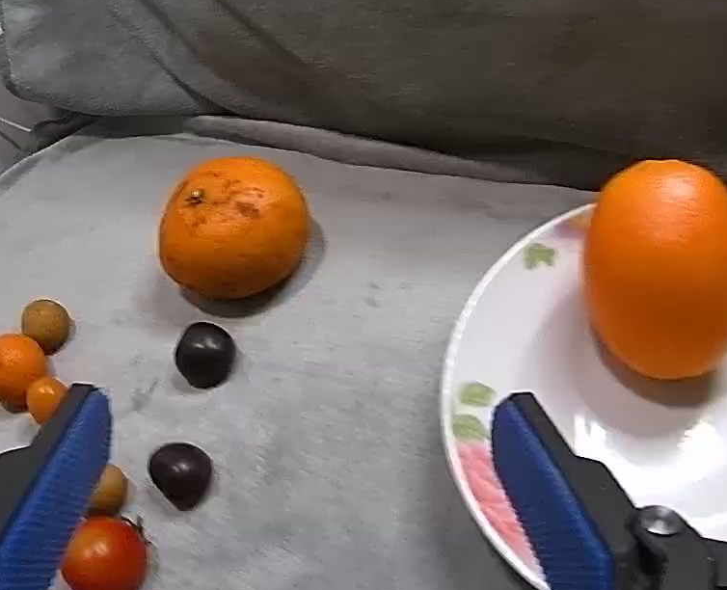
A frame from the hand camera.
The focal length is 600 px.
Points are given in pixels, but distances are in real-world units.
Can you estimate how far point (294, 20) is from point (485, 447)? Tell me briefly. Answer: The distance is about 23.0 cm.
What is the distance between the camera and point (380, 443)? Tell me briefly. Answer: The camera is 21.9 cm from point (380, 443).
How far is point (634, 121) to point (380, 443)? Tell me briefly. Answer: 17.8 cm
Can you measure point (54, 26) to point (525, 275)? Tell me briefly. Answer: Approximately 37.2 cm.
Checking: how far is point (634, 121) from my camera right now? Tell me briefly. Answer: Roughly 24.3 cm from the viewpoint.
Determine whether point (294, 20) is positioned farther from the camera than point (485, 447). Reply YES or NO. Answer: YES
